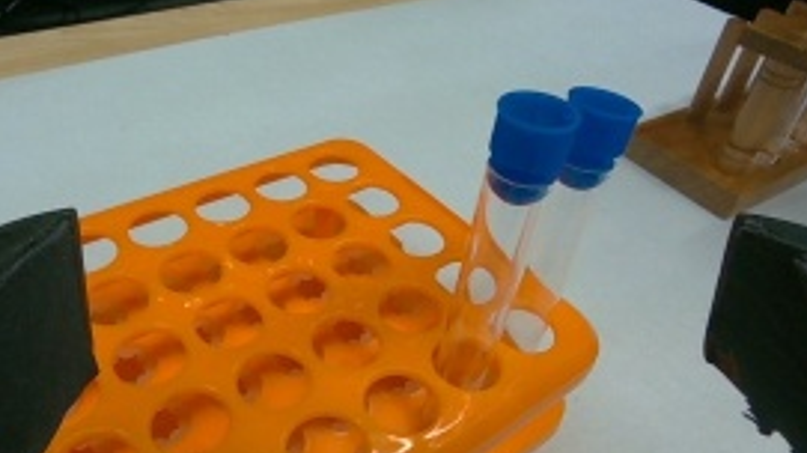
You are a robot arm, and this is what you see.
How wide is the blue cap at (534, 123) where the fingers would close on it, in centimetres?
1.4 centimetres
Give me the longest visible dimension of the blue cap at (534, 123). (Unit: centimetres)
2.3 centimetres
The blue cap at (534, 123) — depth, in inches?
5.0 inches
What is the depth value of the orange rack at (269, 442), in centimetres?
14.7 centimetres
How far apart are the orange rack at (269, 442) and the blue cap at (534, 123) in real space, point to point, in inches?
3.6 inches
